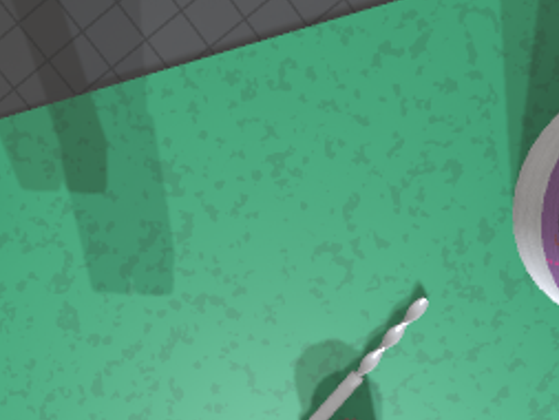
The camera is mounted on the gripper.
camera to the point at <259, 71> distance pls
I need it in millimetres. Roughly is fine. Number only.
162

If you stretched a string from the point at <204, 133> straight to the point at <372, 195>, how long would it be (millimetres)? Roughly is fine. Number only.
48

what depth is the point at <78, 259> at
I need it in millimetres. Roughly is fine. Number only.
163

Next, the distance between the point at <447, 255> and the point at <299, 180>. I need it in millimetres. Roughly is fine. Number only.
46

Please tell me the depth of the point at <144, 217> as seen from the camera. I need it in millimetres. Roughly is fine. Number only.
164

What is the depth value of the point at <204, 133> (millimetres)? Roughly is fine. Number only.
162

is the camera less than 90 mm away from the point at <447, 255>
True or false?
false

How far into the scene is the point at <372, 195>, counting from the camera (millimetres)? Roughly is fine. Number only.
169

